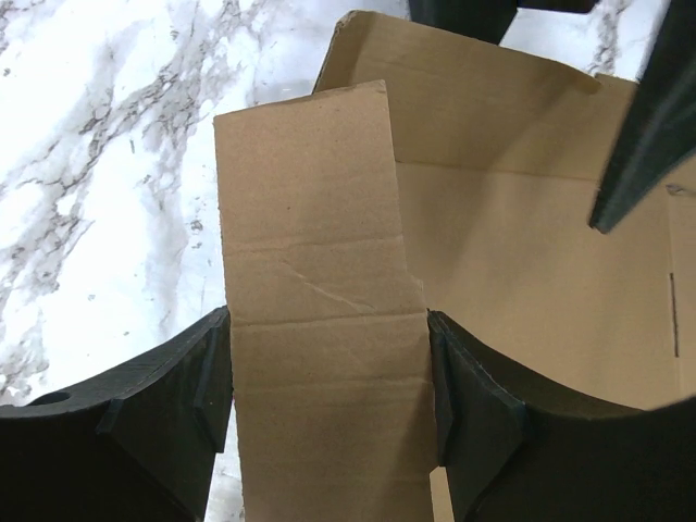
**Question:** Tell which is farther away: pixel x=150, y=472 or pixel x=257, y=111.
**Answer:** pixel x=257, y=111

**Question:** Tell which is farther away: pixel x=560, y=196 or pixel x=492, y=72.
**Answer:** pixel x=560, y=196

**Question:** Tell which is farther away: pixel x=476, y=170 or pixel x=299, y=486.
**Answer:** pixel x=476, y=170

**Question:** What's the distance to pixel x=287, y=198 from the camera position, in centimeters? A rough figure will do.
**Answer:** 13

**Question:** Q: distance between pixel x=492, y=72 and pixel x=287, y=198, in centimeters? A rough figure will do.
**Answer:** 13

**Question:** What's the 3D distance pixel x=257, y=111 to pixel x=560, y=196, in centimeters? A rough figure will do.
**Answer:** 20

